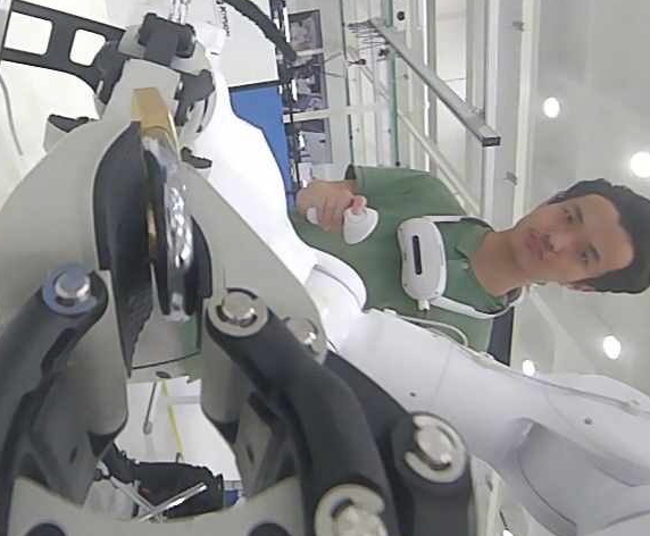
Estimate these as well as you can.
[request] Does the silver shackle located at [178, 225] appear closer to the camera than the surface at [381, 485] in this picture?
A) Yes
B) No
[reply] B
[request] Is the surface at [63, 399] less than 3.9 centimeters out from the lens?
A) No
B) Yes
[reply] A
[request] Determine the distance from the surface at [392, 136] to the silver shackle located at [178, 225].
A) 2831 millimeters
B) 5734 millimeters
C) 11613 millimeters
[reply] B
